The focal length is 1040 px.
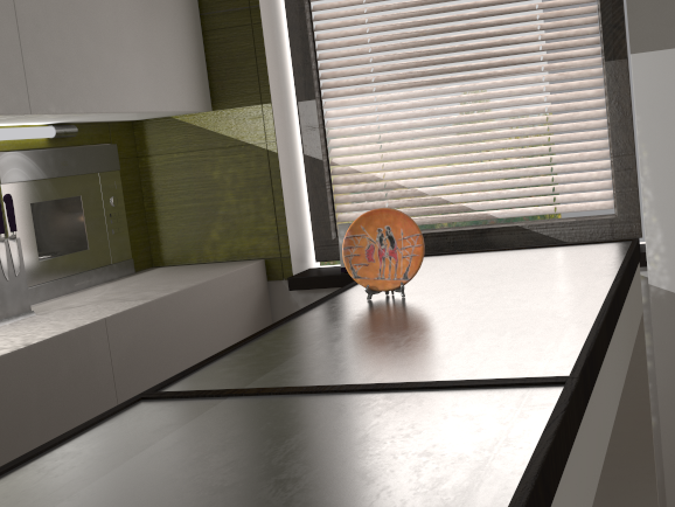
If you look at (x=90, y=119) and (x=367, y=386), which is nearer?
(x=367, y=386)

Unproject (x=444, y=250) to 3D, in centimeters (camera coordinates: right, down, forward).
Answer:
(39, -1, 371)

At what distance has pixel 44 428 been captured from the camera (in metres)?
2.50

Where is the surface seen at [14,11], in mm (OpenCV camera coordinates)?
(-826, -621, 2722)

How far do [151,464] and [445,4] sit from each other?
13.6m

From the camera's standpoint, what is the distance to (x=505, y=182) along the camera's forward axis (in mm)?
3646

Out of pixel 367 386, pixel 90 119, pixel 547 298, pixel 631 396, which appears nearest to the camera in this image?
pixel 367 386

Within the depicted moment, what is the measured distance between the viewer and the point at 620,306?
6.62ft

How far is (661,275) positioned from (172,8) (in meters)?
1.83

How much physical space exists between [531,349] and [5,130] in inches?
82.0

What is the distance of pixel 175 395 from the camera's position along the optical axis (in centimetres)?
154

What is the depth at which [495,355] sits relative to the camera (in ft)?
5.11

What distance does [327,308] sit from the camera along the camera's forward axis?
2192 millimetres

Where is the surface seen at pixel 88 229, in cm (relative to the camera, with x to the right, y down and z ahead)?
(-83, -8, 353)

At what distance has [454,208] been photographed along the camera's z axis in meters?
3.71

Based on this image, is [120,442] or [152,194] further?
[152,194]

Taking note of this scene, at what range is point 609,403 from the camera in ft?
5.66

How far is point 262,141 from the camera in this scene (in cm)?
371

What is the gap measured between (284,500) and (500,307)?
39.5 inches

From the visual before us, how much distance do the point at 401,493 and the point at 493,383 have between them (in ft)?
1.30

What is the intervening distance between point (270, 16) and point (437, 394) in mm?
2597

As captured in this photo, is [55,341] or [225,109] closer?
[55,341]

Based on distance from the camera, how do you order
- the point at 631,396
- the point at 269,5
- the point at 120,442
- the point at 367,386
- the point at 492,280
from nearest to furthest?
the point at 120,442, the point at 367,386, the point at 492,280, the point at 631,396, the point at 269,5
